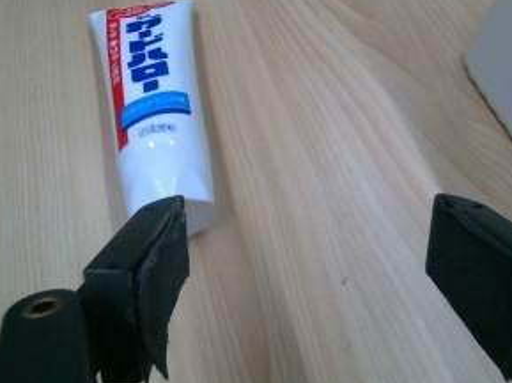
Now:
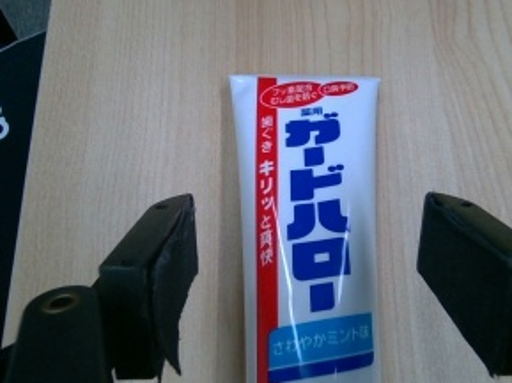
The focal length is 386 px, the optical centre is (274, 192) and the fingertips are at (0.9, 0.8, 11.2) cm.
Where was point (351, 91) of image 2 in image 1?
[170, 4]
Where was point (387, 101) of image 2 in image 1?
[204, 19]
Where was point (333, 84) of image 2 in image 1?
[158, 3]
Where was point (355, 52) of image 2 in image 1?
out of view
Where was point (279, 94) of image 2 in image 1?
[120, 12]
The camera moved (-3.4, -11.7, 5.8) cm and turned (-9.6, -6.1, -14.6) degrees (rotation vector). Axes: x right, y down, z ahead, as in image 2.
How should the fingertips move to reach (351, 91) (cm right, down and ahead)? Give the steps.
Same point in image 1: (170, 4)
Lens distortion: small
Without the rotation = (170, 4) rotated by (9.6, 6.1, 14.6) degrees = (267, -97)
Shift in y = -97 - 91 = -188 px
Pixels from centre = -97 - 192 = -289 px
Depth = (focal length × move down - pixels from centre × move ahead) / shift = (386 × (-11.7) - (-289) × 5.8) / (-188) = (-4516.2 - (-1676.2)) / (-188) = -2840 / (-188) = 15.1 cm
Right of the camera = (x - centre x) × depth / focal length = (351 - 274) × 15.1 / 386 = 3.0 cm
Down from the camera = (y - centre y) × depth / focal length = (91 - 192) × 15.1 / 386 = -4.0 cm
From the fingertips = (right, down, depth) - fingertips = (3.0, -4.0, 15.1) - (0.9, 0.8, 11.2) = (2.1, -4.8, 3.9) cm
Between the fingers? no
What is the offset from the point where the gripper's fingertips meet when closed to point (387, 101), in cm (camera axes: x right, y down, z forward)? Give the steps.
Same point in image 1: (204, 19)
Lens distortion: small
Without the rotation = (204, 19) rotated by (9.6, 6.1, 14.6) degrees = (299, -72)
Shift in y = -72 - 101 = -173 px
Pixels from centre = -72 - 192 = -264 px
Depth = (focal length × move down - pixels from centre × move ahead) / shift = (386 × (-11.7) - (-264) × 5.8) / (-173) = (-4516.2 - (-1531.2)) / (-173) = -2985 / (-173) = 17.3 cm
Right of the camera = (x - centre x) × depth / focal length = (387 - 274) × 17.3 / 386 = 5.1 cm
Down from the camera = (y - centre y) × depth / focal length = (101 - 192) × 17.3 / 386 = -4.1 cm
From the fingertips = (right, down, depth) - fingertips = (5.1, -4.1, 17.3) - (0.9, 0.8, 11.2) = (4.2, -4.9, 6.1) cm
Between the fingers? no
